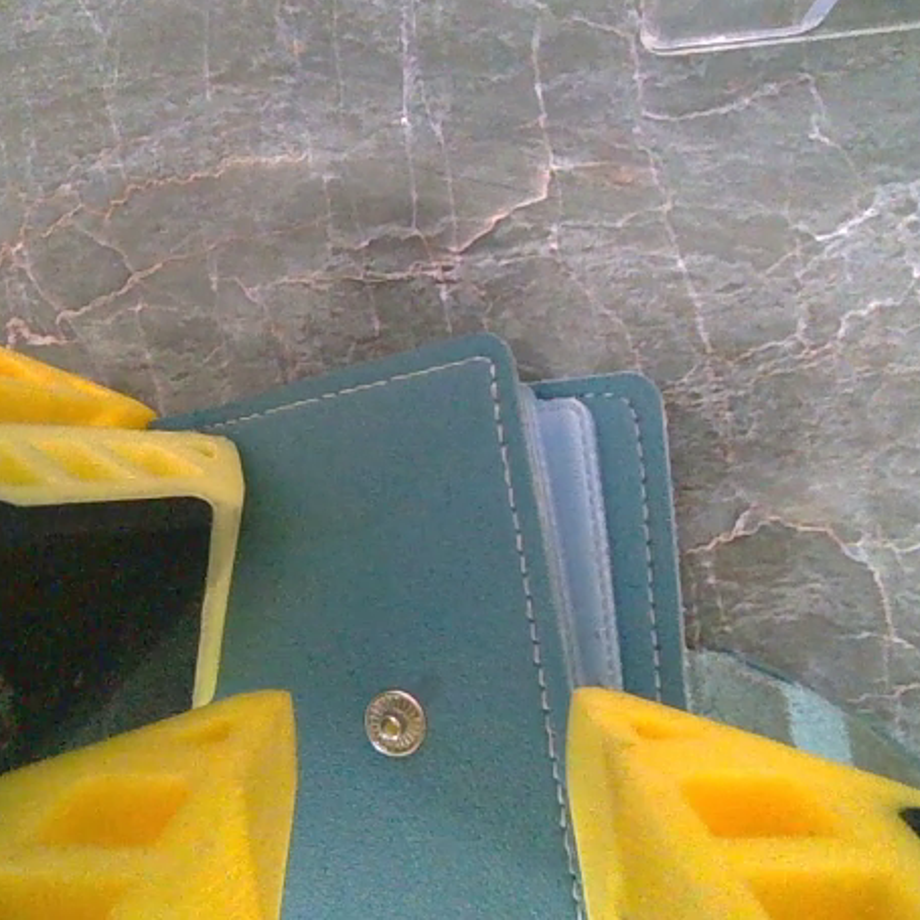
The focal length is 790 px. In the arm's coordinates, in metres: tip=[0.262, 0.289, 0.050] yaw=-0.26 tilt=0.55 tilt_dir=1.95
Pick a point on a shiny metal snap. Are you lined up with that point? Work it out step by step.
Shiny metal snap: at (394, 716)
Going straight down, the gripper lands at: (472, 679)
Error right in the image ≈ -0.012 m
Error up in the image ≈ -0.006 m
Image right, in the arm's axes = (cos(yaw), sin(yaw)) = (cos(-0.26), sin(-0.26)) = (0.966, -0.257)
Image up, in the arm's axes = (-sin(yaw), cos(yaw)) = (0.257, 0.966)
Move = error right · image right + error up · image up = -0.012 · (0.966, -0.257) + (-0.006) · (0.257, 0.966) = (-0.013, -0.003) m
Target = tip + move = (0.262, 0.289) + (-0.013, -0.003) = (0.249, 0.286) m
Distance to move = √((-0.013)² + (-0.003)²) = 0.013 m
Lined up (within 0.02 m)? 0.013 < 0.02, so yes
